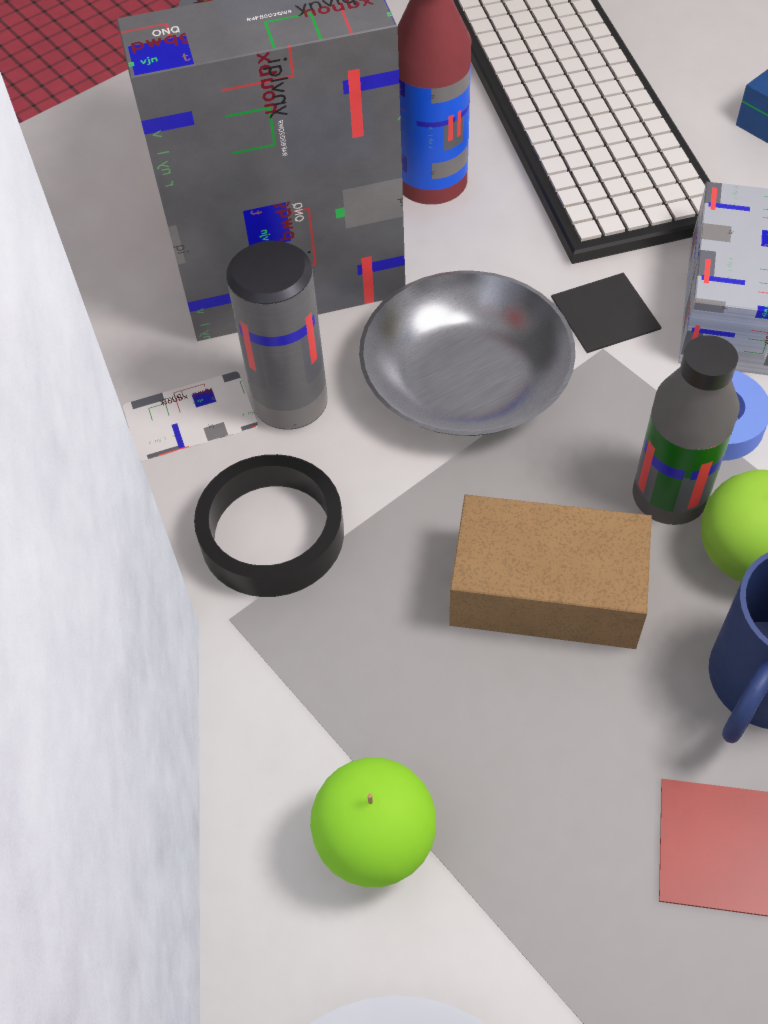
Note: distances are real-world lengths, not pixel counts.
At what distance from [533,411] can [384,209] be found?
174mm

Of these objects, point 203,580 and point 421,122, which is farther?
point 421,122

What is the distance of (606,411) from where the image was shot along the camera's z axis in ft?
2.682

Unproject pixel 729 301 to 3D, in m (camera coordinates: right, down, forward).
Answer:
(0.231, -0.140, 0.785)

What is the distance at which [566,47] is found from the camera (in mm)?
1015

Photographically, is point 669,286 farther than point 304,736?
Yes

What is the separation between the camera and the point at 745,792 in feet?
2.176

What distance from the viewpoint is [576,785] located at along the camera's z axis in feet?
2.203

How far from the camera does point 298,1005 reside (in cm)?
61.3

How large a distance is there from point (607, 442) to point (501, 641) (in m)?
0.170

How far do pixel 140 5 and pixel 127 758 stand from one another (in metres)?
2.408

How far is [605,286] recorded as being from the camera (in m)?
0.880

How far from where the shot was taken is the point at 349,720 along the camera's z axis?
2.292 ft

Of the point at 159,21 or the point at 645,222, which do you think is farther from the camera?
the point at 645,222

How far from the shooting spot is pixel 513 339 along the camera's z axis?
848 mm

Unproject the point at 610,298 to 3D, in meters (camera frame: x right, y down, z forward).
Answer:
(0.168, -0.159, 0.873)

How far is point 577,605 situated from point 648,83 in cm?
52.7
